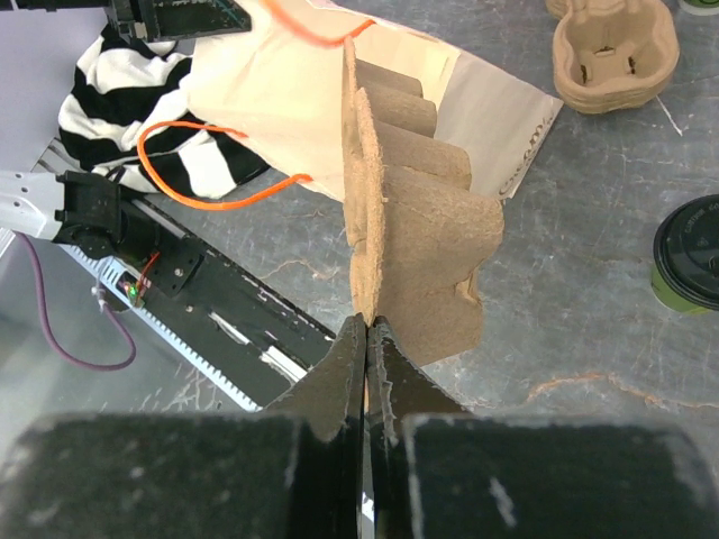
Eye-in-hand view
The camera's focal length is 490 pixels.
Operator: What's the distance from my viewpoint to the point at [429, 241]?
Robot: 13.8 centimetres
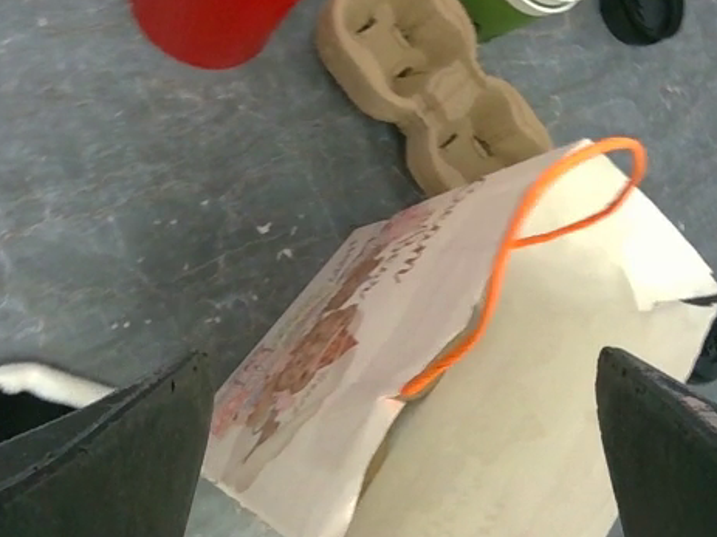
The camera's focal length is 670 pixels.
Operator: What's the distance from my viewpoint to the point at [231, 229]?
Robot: 49.6 centimetres
